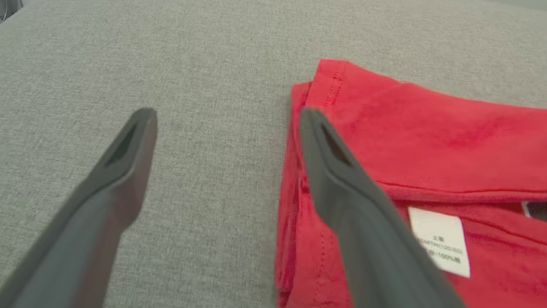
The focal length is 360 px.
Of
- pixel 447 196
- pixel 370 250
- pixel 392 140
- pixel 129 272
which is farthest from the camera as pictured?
pixel 392 140

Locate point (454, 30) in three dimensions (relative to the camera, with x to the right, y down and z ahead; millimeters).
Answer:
(177, -122, 365)

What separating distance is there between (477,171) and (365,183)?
0.526 ft

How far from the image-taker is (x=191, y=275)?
179 mm

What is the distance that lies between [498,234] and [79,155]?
0.757ft

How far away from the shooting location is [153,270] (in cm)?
17.7

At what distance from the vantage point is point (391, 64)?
0.303 metres

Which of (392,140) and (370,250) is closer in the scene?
(370,250)

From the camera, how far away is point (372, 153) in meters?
0.214

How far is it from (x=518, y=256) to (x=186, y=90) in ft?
0.688

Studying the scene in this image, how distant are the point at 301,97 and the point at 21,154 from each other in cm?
17.9

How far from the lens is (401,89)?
239 millimetres

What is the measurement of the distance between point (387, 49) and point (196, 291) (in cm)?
25.0

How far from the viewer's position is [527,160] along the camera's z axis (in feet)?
0.733

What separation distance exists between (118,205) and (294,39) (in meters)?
0.266

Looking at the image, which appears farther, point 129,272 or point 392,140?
point 392,140

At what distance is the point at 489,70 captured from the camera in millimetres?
320

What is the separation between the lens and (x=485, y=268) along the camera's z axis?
0.642 ft

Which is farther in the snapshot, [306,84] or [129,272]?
[306,84]

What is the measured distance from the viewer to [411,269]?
0.224ft

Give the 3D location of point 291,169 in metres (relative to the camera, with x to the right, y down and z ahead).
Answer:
(0.010, 0.008, 0.210)

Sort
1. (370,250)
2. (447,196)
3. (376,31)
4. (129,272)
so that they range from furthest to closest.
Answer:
1. (376,31)
2. (447,196)
3. (129,272)
4. (370,250)

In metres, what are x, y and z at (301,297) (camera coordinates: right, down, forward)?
(0.011, 0.061, 0.167)
